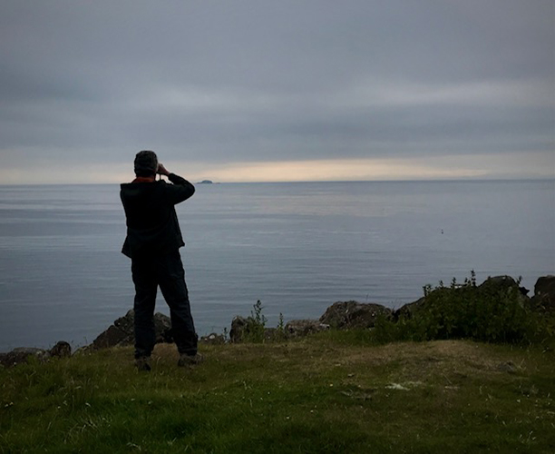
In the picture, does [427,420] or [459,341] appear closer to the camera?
[427,420]

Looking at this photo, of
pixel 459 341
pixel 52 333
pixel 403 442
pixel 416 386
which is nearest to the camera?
pixel 403 442

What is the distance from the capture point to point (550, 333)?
10859 millimetres

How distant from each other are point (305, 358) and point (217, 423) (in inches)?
136

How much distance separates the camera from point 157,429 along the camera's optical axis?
6.66m

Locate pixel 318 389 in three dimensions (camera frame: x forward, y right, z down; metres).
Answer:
(7.72, 0.50, 1.99)

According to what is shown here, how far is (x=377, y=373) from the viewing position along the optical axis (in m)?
8.70

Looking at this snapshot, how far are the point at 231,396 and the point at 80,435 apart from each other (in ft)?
6.18

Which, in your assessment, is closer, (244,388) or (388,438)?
(388,438)

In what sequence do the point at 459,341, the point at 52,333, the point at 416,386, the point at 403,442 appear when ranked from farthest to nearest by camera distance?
the point at 52,333 → the point at 459,341 → the point at 416,386 → the point at 403,442

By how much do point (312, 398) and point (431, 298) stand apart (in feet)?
16.3

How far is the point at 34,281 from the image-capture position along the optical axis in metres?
34.3

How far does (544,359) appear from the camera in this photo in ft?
31.8

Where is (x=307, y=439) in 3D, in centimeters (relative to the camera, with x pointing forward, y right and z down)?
(621, 30, 209)

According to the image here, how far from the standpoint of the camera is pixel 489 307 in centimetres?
1109

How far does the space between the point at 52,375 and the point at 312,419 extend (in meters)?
3.77

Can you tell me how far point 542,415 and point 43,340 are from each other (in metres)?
19.7

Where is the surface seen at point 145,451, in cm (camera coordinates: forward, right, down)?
(618, -129, 220)

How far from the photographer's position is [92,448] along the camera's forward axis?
6340mm

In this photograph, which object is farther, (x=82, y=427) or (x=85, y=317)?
(x=85, y=317)

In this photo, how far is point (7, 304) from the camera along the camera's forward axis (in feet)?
93.9

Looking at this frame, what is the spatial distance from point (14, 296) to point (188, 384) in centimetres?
2482

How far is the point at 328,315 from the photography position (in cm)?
1694
